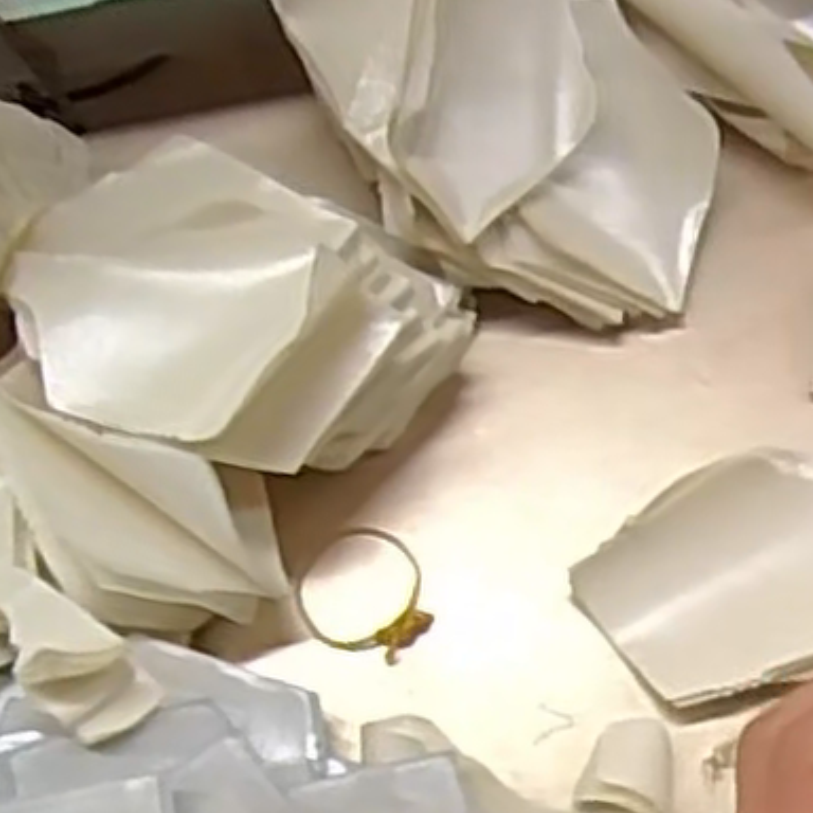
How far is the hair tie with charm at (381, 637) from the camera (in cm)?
52.0
